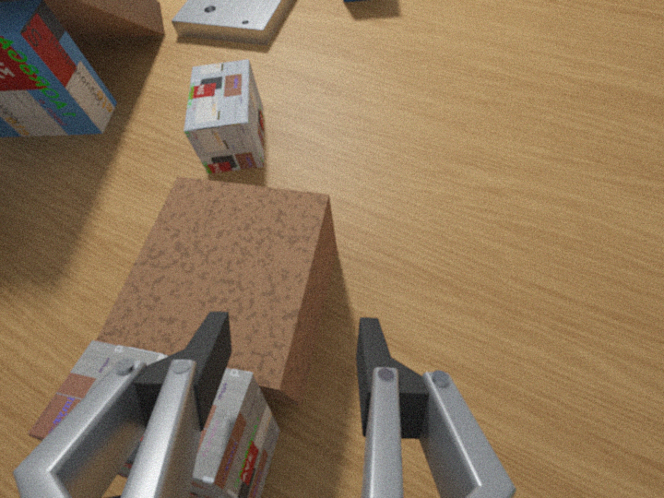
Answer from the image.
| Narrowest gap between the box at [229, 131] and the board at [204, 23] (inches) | 3.5 |
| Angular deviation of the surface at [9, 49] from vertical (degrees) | 0 |
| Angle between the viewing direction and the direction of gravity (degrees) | 29 |
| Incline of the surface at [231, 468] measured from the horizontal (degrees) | 90 |
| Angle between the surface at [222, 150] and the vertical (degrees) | 0 |
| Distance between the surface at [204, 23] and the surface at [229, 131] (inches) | 7.6 |
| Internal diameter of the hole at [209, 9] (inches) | 0.5 |
